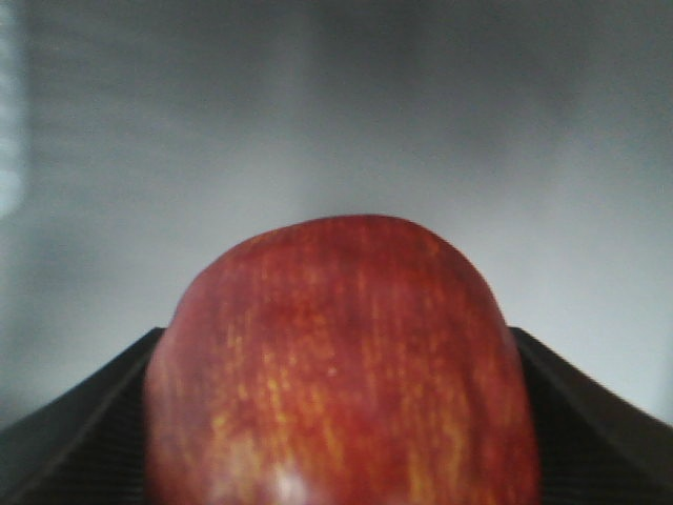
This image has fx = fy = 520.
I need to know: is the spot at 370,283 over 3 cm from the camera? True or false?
true
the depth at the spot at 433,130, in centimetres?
27.9 cm
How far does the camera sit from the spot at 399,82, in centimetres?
28.0 cm
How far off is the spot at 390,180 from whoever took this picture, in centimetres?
28.3 cm
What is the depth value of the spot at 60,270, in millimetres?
302 mm
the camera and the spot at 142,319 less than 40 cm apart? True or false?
true
